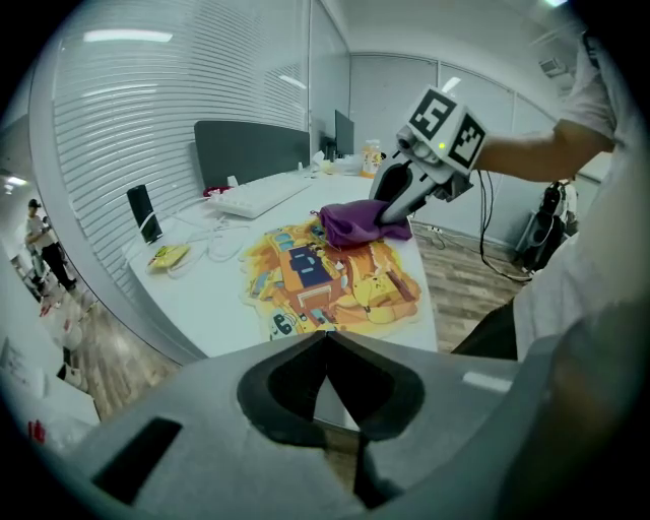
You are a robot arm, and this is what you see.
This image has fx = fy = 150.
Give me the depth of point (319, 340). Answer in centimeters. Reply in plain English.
From the viewpoint of this photo, point (319, 340) is 9.7 cm away.

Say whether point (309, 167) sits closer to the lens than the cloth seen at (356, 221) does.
no

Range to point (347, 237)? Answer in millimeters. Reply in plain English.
The camera is separated from point (347, 237) by 199 mm.

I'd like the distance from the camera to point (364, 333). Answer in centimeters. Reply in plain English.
The camera sees point (364, 333) at a depth of 11.5 cm.

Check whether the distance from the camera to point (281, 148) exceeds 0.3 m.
yes

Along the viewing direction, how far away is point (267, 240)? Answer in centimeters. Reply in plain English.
The distance from the camera to point (267, 240) is 22.4 cm.

